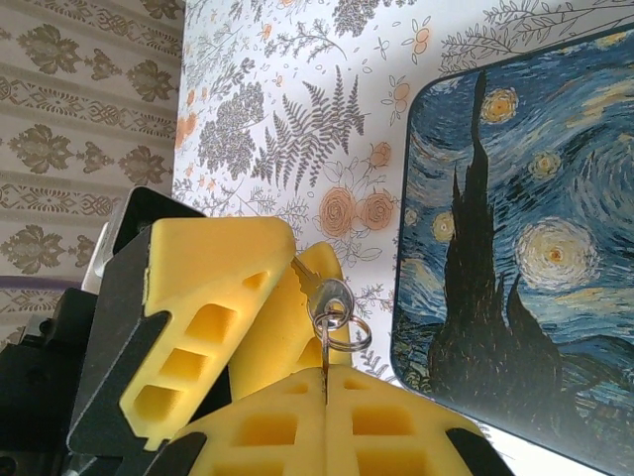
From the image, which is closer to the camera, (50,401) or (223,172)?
(50,401)

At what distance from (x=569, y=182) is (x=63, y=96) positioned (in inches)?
25.74

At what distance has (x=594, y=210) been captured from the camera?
0.113 metres

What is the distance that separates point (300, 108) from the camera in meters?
0.348

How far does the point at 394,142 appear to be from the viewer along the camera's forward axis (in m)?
0.266

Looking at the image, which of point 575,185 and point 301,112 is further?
point 301,112

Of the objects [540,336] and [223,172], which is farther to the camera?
[223,172]

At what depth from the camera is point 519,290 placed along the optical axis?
0.128 m

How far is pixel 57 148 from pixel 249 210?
13.91 inches

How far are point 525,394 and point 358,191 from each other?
0.621 ft

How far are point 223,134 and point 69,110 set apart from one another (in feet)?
0.918

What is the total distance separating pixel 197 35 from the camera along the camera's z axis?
0.538 meters

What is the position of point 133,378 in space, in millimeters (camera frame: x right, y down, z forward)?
(-42, 32, 87)

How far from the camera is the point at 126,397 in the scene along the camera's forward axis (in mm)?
88

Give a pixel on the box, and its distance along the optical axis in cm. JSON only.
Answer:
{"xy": [515, 228], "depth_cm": 13.0}

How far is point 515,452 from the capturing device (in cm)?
19.4

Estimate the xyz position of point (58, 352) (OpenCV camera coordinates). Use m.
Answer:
(-0.084, 0.037, 0.123)

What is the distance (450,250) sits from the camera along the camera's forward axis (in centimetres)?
14.8

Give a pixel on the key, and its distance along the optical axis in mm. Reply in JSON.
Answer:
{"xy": [319, 290], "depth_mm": 114}
